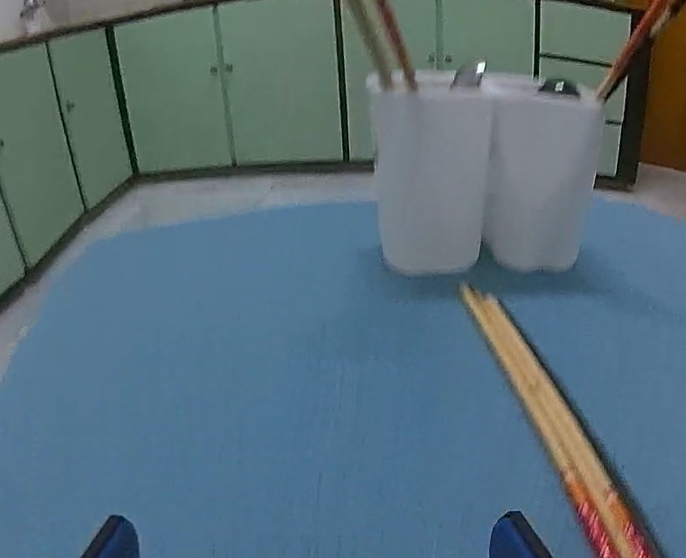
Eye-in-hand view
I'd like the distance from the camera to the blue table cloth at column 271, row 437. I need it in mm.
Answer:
223 millimetres
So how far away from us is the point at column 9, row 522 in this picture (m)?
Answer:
0.178 metres
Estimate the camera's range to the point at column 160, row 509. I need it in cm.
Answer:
18.8 centimetres
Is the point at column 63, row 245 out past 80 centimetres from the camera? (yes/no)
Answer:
yes
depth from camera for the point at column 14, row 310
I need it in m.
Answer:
1.332 metres
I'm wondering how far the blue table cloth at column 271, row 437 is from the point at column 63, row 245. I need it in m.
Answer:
1.758 metres
